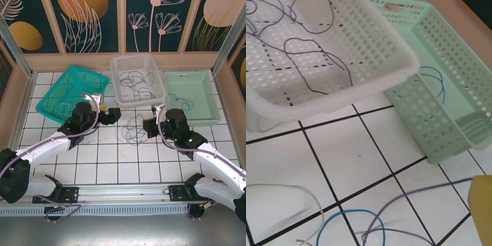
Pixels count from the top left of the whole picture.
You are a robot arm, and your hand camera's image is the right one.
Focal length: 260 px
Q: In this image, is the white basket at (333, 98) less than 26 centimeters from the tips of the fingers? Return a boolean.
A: True
